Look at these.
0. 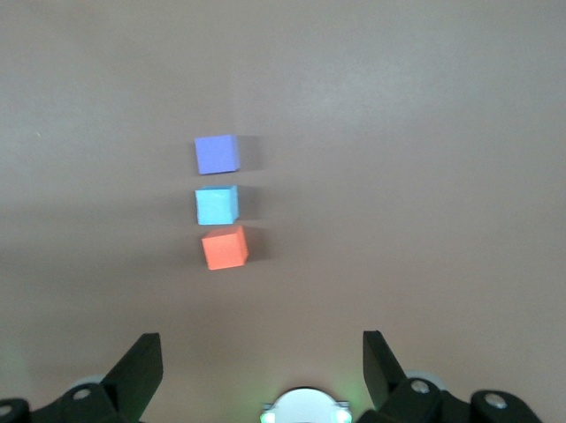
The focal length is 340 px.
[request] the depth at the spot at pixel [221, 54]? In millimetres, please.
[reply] 590mm
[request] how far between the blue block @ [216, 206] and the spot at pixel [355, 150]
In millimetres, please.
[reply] 266mm
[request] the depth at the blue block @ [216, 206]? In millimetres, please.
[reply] 581mm
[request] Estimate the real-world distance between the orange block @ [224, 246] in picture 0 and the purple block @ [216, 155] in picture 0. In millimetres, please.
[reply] 163mm
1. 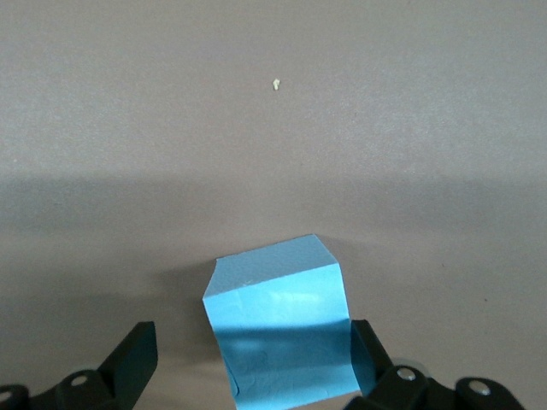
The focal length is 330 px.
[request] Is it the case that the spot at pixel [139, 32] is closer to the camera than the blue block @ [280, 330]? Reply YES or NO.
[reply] NO
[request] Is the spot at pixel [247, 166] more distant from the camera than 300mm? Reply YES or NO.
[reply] NO
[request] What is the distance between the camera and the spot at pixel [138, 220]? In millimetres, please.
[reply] 186mm
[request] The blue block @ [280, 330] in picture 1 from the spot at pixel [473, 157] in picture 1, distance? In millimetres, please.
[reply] 153mm
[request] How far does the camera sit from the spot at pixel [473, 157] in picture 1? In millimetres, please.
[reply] 196mm
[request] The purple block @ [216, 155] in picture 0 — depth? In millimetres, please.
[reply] 565mm
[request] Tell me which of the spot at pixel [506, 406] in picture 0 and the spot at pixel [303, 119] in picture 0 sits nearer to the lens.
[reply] the spot at pixel [506, 406] in picture 0
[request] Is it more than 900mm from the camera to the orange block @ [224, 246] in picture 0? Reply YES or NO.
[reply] NO
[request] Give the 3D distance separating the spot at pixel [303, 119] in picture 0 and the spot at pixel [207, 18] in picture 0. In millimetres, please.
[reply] 235mm
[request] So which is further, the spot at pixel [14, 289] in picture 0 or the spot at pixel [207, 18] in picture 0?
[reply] the spot at pixel [14, 289] in picture 0
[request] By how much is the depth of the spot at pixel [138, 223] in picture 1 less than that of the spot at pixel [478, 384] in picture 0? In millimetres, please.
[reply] 525mm
